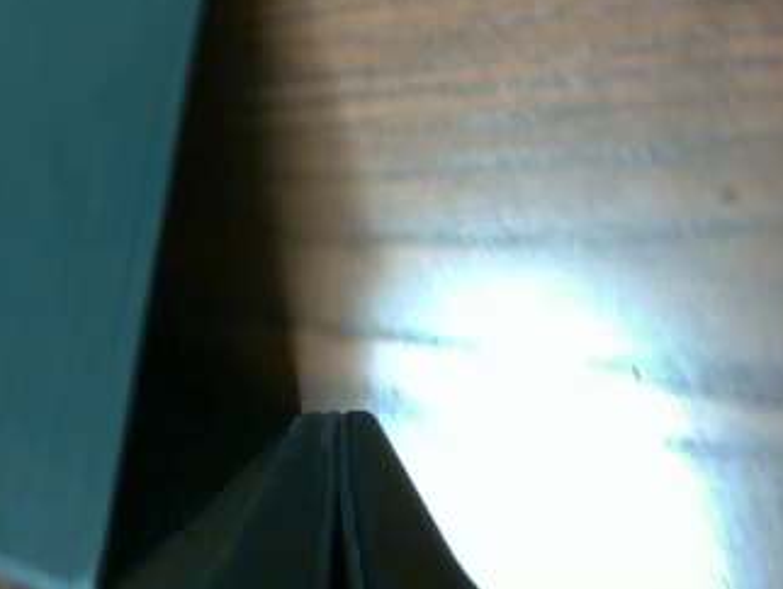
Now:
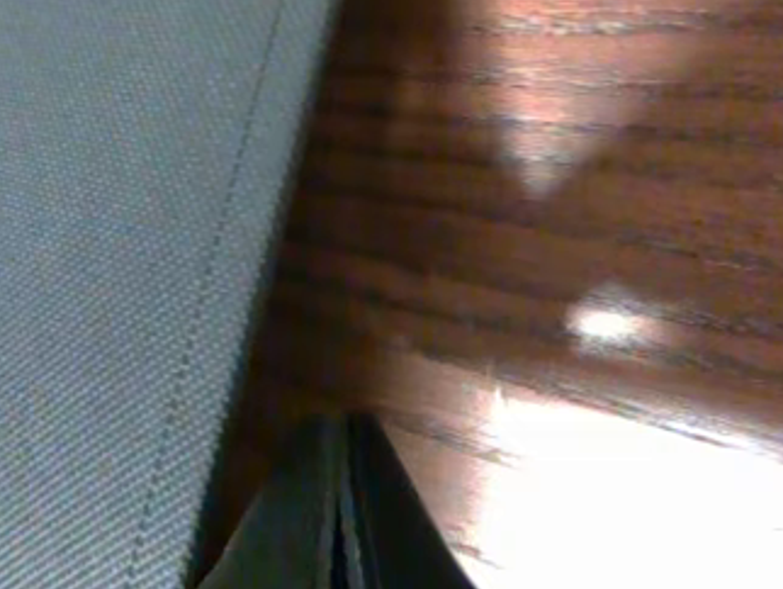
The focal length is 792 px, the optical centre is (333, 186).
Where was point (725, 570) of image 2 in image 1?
[433, 202]
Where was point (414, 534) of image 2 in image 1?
on the gripper
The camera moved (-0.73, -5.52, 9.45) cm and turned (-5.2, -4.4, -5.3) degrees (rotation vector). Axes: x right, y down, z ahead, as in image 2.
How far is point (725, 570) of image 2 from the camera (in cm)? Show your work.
Same point in image 1: (433, 202)
Lens distortion: small
Without the rotation = (433, 202) rotated by (5.2, 4.4, 5.3) degrees = (497, 142)
Parallax in y = 142 - 570 = -428 px
Pixels from centre = 142 - 186 = -44 px
Depth = (focal length * move down - pixels from centre * move ahead) / parallax = (792 * (-5.52) - (-44) * 9.45) / (-428) = (-4371.84 - (-415.8)) / (-428) = -3956.04 / (-428) = 9.2 cm
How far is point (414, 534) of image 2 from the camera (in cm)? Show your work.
Same point in image 1: it moves with the camera, so can't triangulate
Depth by eye ~ 6.6 cm
